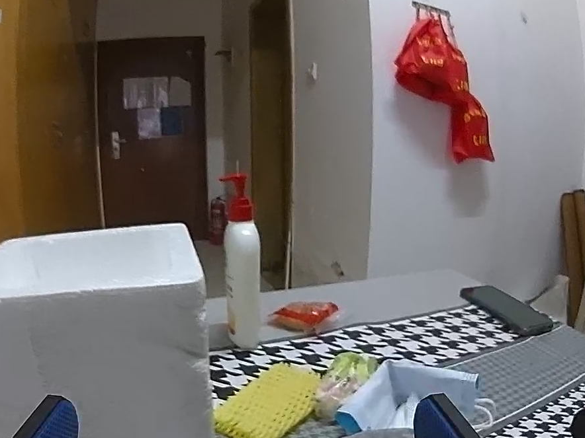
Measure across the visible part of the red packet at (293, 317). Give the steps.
True size ≈ 8.1 cm
Opposite edges: (270, 317), (333, 317)
Size in pixels = 333 - 270 = 63 px
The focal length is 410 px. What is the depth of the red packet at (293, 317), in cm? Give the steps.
Depth = focal length × true size / size in pixels = 410 × 8.1 / 63 = 52.7 cm
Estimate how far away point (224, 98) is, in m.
3.591
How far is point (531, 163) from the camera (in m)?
1.617
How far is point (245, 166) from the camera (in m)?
3.103
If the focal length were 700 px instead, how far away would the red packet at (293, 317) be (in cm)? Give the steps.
Depth = focal length × true size / size in pixels = 700 × 8.1 / 63 = 90.0 cm
